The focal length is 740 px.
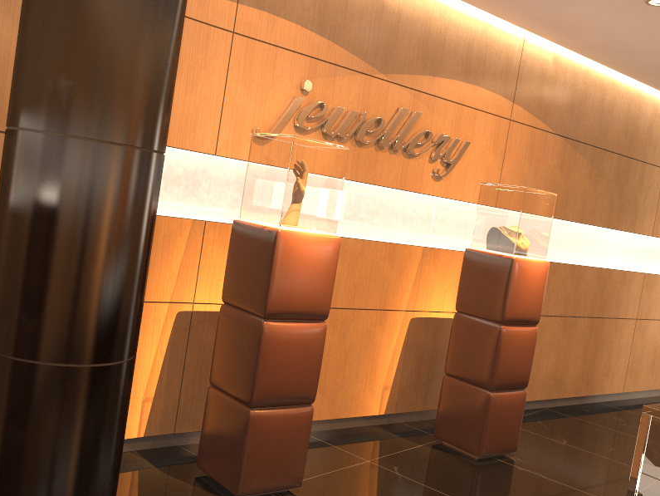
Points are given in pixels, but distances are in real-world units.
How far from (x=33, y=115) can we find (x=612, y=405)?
278 inches

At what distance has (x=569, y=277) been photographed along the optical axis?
7179 millimetres

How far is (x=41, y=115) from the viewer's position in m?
2.64

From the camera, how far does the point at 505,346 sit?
529cm

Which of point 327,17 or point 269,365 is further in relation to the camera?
point 327,17

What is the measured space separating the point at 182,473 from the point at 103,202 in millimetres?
2138

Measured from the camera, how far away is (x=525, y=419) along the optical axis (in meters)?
6.74

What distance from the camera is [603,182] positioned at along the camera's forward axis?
731 cm

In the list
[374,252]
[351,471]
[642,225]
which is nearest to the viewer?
[351,471]

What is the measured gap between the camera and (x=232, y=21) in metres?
4.41

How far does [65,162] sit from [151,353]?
198 centimetres

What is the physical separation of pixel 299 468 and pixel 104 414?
1.64 m

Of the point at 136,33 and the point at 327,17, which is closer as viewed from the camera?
the point at 136,33

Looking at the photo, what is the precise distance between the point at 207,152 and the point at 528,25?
299 cm

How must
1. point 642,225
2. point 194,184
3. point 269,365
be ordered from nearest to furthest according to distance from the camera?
point 269,365, point 194,184, point 642,225

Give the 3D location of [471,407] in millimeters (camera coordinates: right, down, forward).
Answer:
(1033, 1161, 5385)

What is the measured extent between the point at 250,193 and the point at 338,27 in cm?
150

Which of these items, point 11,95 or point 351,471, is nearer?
point 11,95

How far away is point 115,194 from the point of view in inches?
108

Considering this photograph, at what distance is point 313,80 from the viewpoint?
4.86 m

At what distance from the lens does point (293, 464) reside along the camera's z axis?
4.16 metres

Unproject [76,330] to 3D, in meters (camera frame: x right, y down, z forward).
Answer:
(-0.94, 0.31, 2.72)

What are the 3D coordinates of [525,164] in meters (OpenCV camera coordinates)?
(1.71, -0.73, 6.47)
